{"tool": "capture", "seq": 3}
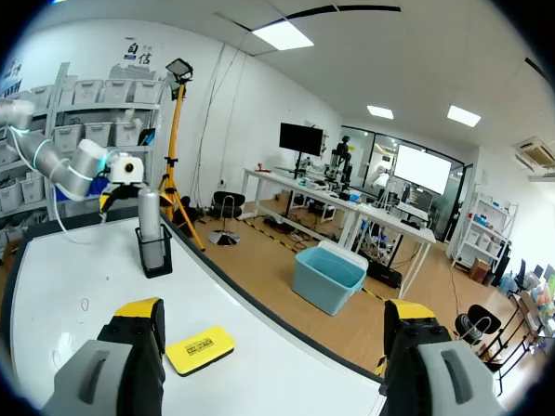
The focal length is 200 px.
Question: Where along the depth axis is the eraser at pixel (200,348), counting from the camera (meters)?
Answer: 0.2 m

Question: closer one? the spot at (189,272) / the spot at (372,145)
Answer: The spot at (189,272)

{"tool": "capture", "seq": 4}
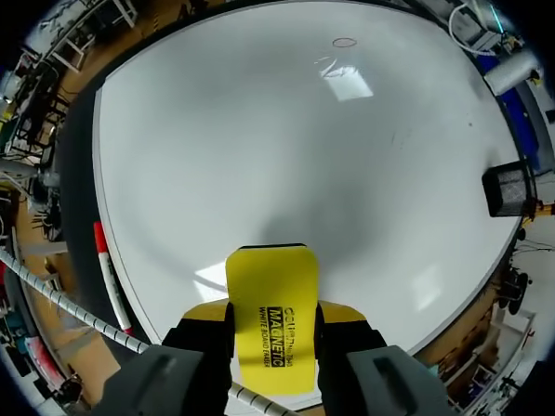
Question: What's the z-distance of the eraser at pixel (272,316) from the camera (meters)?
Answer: 0.1 m

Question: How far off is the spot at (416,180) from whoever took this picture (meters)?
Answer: 0.2 m

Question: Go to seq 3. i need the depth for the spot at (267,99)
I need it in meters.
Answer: 3.2 m

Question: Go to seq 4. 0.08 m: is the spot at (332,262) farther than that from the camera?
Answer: Yes

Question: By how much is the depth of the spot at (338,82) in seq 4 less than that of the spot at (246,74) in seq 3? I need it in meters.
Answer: 2.5 m

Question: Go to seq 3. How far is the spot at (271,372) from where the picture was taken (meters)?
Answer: 0.2 m

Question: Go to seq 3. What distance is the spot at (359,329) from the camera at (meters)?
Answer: 1.2 m

